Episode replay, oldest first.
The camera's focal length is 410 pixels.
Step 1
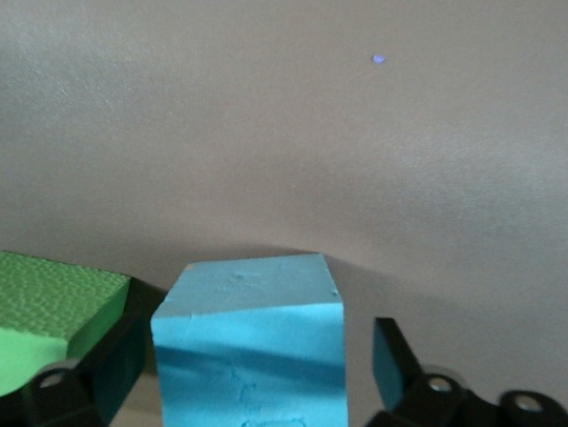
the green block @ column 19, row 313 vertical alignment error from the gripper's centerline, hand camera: 22 millimeters up
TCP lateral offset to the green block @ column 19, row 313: 79 millimeters to the left
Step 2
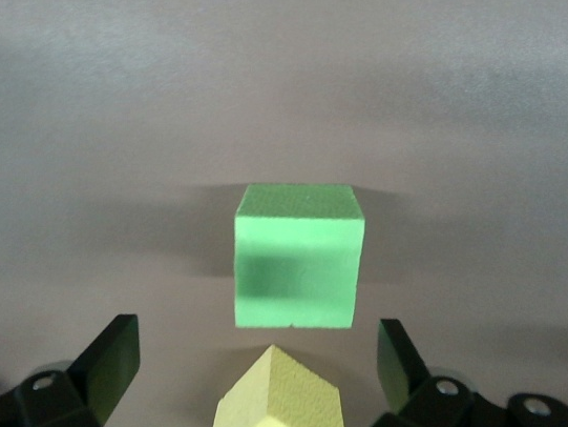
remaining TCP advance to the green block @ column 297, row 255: 32 millimeters
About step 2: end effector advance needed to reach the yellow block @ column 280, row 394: 74 millimeters
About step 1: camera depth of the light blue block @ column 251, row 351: 129 millimeters
